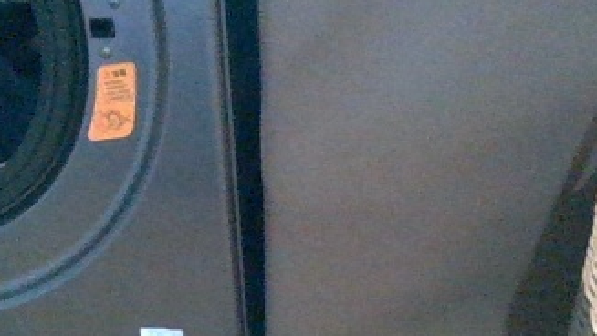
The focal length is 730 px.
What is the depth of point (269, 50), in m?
0.567
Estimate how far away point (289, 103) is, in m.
0.586
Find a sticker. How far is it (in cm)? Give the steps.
Location: (115, 108)
Opposite edges: (112, 64), (112, 139)
Span in pixels = 139 − 64 = 75 px
Physical span ≈ 6.0 cm
Depth = focal length × physical span ÷ span in pixels = 730 × 6.0 ÷ 75 = 58.4 cm
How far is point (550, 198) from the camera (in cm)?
59.1
